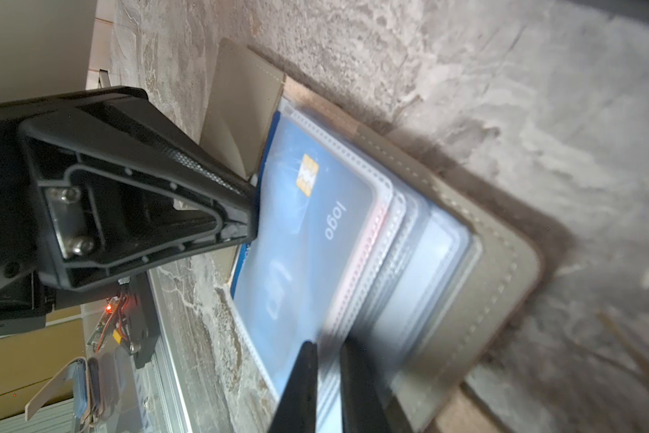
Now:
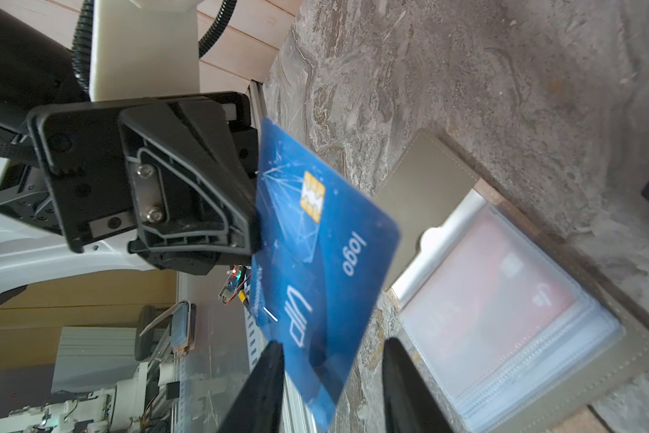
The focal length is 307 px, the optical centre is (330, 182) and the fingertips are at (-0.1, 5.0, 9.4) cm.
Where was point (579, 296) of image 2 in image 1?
[392, 201]
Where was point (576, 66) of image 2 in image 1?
out of view
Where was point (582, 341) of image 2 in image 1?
[420, 283]
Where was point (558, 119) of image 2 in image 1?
out of view
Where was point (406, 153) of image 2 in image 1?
[214, 83]
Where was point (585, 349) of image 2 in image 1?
[429, 295]
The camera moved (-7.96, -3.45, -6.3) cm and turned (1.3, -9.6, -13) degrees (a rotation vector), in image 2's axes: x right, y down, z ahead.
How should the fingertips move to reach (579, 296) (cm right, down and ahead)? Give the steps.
Match in image 1: (392, 201)
Lens distortion: small
Without the rotation = (392, 201) rotated by (-1.3, 9.6, 13) degrees = (441, 229)
Parallax in x = 441 − 579 = -138 px
Pixels from centre = 441 − 330 = 111 px
Depth = (focal length × move right − pixels from centre × move ahead) / parallax = (307 × (-7.96) − 111 × (-6.3)) / (-138) = (-2443.72 − (-699.3)) / (-138) = -1744.42 / (-138) = 12.6 cm
Right of the camera ≈ 10.3 cm
Down from the camera ≈ 4.4 cm
Offset = (right, down, depth) − fingertips = (10.3, 4.4, 12.6) − (-0.1, 5.0, 9.4) = (10.4, -0.6, 3.2) cm
Is that point where the fingertips would close? no
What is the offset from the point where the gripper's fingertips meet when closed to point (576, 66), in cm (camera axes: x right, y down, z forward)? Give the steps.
Match in image 1: out of view, so can't triangulate
Estimated depth ≈ 15.8 cm
Right of the camera ≈ 12.7 cm
Down from the camera ≈ -5.6 cm
Offset = (right, down, depth) − fingertips = (12.7, -5.6, 15.8) − (-0.1, 5.0, 9.4) = (12.8, -10.6, 6.4) cm
Is that point where the fingertips would close? no
